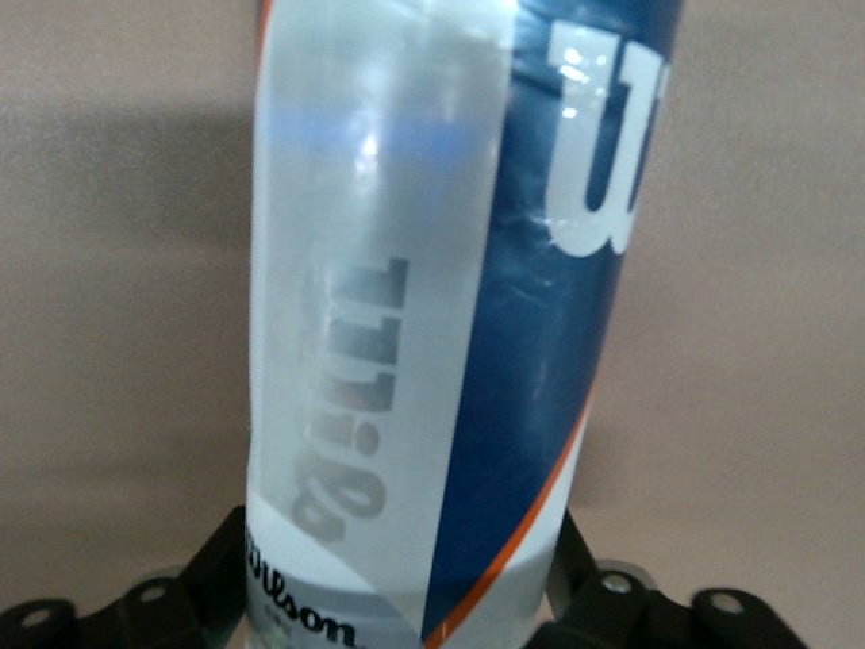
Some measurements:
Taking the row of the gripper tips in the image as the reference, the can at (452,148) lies above it.
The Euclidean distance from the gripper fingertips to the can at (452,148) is 116 mm.
